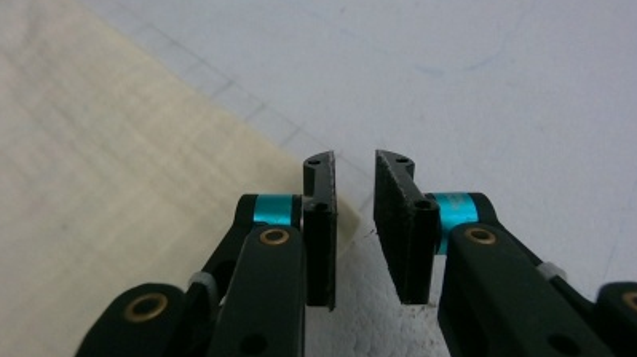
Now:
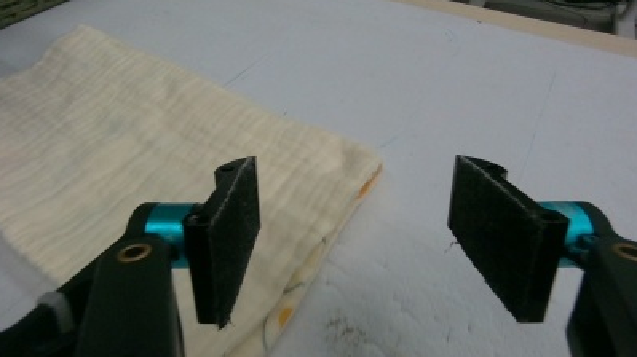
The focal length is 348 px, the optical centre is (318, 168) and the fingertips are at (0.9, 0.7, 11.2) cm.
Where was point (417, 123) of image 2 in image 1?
[515, 44]
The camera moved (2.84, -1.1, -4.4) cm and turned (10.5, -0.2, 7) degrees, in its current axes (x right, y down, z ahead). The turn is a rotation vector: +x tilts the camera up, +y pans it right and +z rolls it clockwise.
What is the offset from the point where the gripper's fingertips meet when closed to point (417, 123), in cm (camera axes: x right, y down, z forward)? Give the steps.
Same point in image 1: (515, 44)
Lens distortion: small
Corrected for the turn = (515, 44) rotated by (-10.5, 0.2, -7) degrees = (494, 90)
Disparity in x = 494 − 417 = 77 px
Pixels from centre = 494 − 318 = 176 px
Depth = (focal length × move right − pixels from centre × move ahead) / disparity = (348 × 2.84 − 176 × (-4.4)) / 77 = (988.32 − (-774.4)) / 77 = 1762.72 / 77 = 22.9 cm
Right of the camera = (x − centre x) × depth / focal length = (417 − 318) × 22.9 / 348 = 6.5 cm
Down from the camera = (y − centre y) × depth / focal length = (123 − 168) × 22.9 / 348 = -3.0 cm
Offset = (right, down, depth) − fingertips = (6.5, -3.0, 22.9) − (0.9, 0.7, 11.2) = (5.6, -3.7, 11.7) cm
If I closed now, would that point be between the fingertips? no
